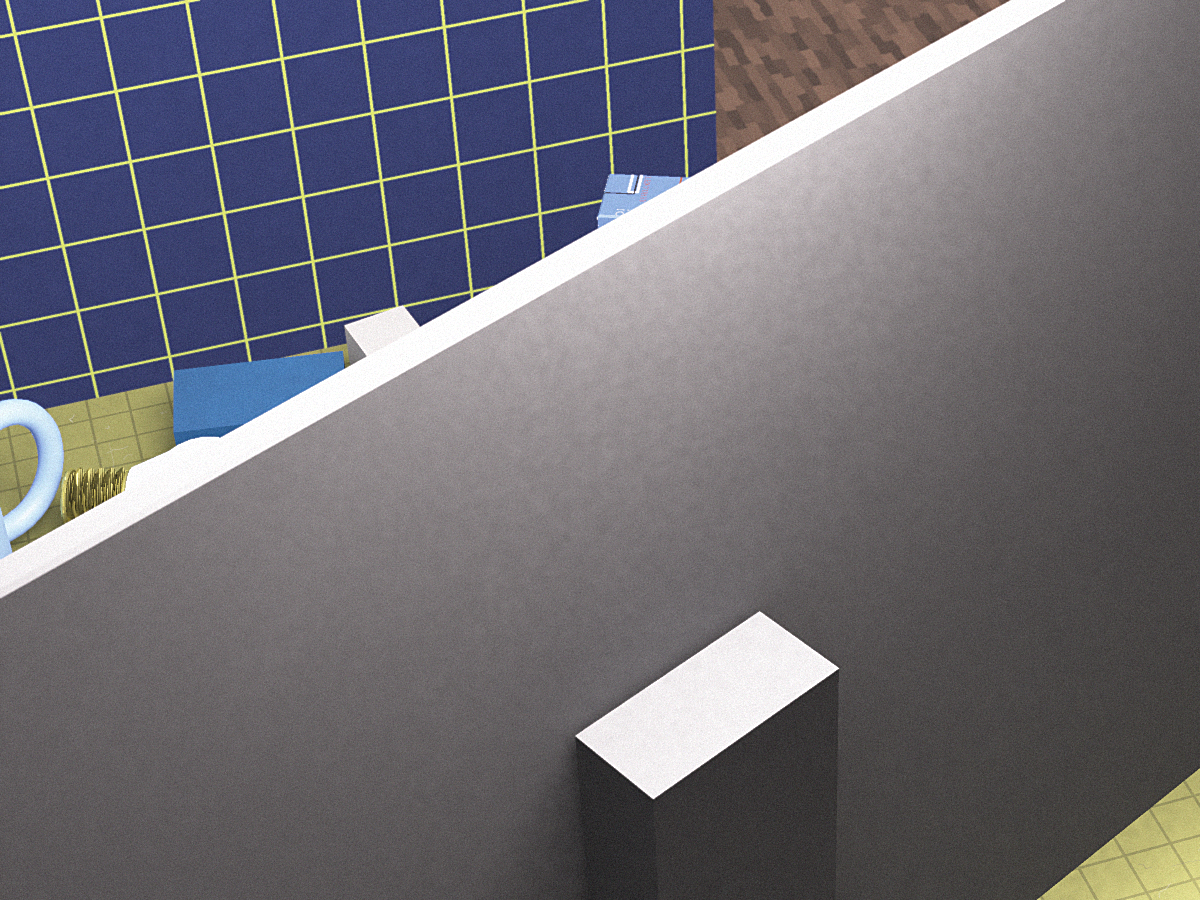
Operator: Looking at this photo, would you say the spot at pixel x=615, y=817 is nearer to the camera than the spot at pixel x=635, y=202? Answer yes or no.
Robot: yes
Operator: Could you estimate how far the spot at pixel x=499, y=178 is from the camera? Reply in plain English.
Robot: Maybe 59.6 in.
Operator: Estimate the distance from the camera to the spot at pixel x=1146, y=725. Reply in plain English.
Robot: 29.7 in, roughly.
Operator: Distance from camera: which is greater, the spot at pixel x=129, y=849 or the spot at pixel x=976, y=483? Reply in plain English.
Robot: The spot at pixel x=976, y=483 is the farther one.
